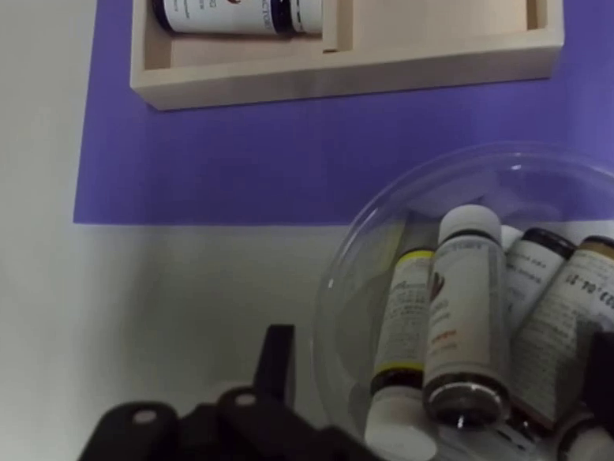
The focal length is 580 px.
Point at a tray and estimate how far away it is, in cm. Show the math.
Pixel: (342, 78)
Endpoints: (131, 54), (556, 54)
Span in pixels = 556 - 131 = 425 px
Physical span ≈ 17.9 cm
Depth = focal length × physical span / span in pixels = 580 × 17.9 / 425 = 24.4 cm
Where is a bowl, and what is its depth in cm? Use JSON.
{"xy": [515, 150], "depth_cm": 24.3}
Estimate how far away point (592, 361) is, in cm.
16.1
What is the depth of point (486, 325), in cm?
16.4
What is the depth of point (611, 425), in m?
0.150
